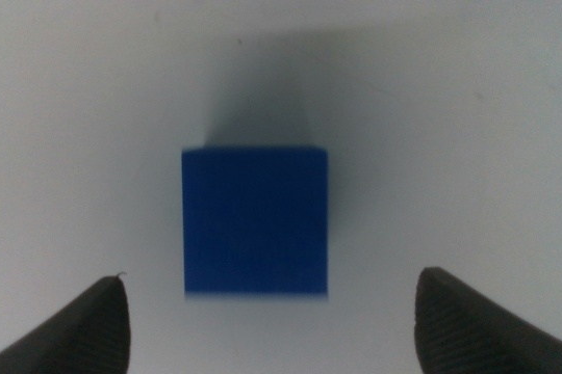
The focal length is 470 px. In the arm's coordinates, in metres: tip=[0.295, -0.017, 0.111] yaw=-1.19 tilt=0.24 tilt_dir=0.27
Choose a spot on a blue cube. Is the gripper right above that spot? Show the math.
Blue cube: at (253, 222)
Where the gripper would land: (264, 260)
Offset right in the picture ≈ -0.003 m
Offset up in the picture ≈ 0.013 m
Picture right, in the arm's axes = (cos(yaw), sin(yaw)) = (cos(-1.19), sin(-1.19)) = (0.372, -0.928)
Picture up, in the arm's axes = (-sin(yaw), cos(yaw)) = (0.928, 0.372)
Move = offset right × picture right + offset up × picture up = -0.003 × (0.372, -0.928) + 0.013 × (0.928, 0.372) = (0.011, 0.008) m
Goal = tip + move = (0.295, -0.017) + (0.011, 0.008) = (0.306, -0.009) m
Length of the move = √(0.011² + 0.008²) = 0.014 m
Lined up (within 0.02 m)? 0.014 < 0.02, so yes
